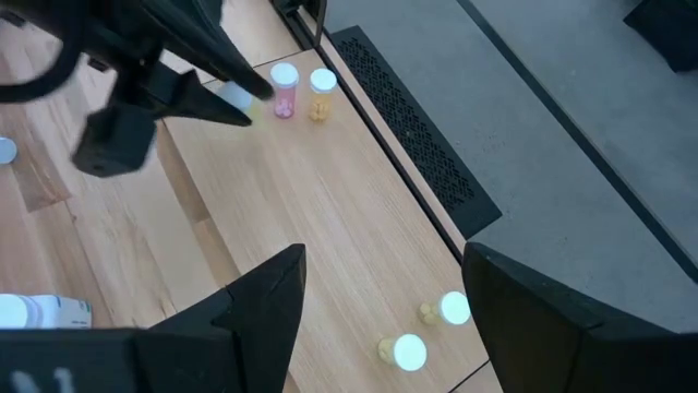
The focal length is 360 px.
In a mirrored copy of the camera image, which side of the white bottle near <45, 311> would the pink-pill bottle near <285, 72> appear on: right or left?
[a] left [b] right
a

From the camera's view, is the claim 'the white bottle near <45, 311> is not left of the pink-pill bottle near <285, 72>' mistaken?
[a] no [b] yes
b

